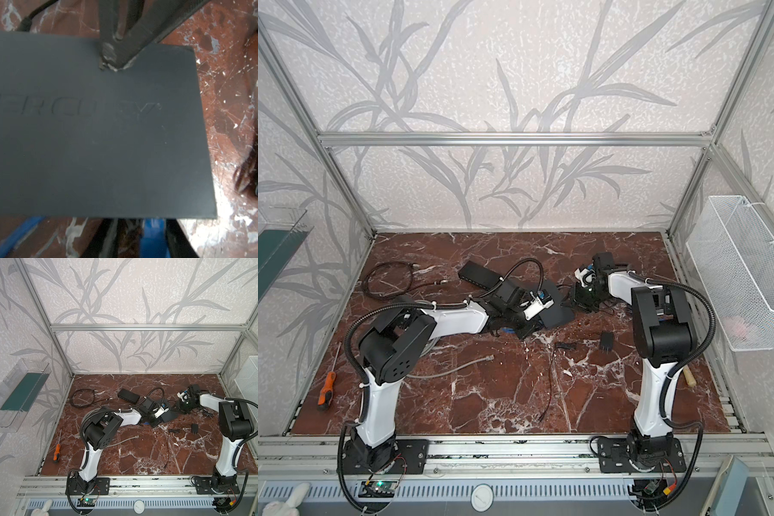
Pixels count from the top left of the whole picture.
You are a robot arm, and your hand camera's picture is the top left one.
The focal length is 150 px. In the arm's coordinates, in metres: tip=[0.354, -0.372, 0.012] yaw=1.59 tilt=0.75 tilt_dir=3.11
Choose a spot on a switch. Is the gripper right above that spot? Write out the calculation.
Switch: pixel (68, 122)
Where the gripper would land: (138, 210)
Offset right in the image ≈ -0.041 m
Offset up in the image ≈ 0.049 m
Image right, in the arm's axes = (cos(yaw), sin(yaw)) = (cos(1.59), sin(1.59)) = (-0.019, 1.000)
Image up, in the arm's axes = (-sin(yaw), cos(yaw)) = (-1.000, -0.019)
Move = offset right · image right + offset up · image up = -0.041 · (-0.019, 1.000) + 0.049 · (-1.000, -0.019) = (-0.048, -0.042) m
Goal = tip + move = (0.354, -0.372) + (-0.048, -0.042) = (0.306, -0.414) m
Length of the move = √((-0.048)² + (-0.042)²) = 0.064 m
Lined up (within 0.02 m)? 0.064 ≥ 0.02, so no
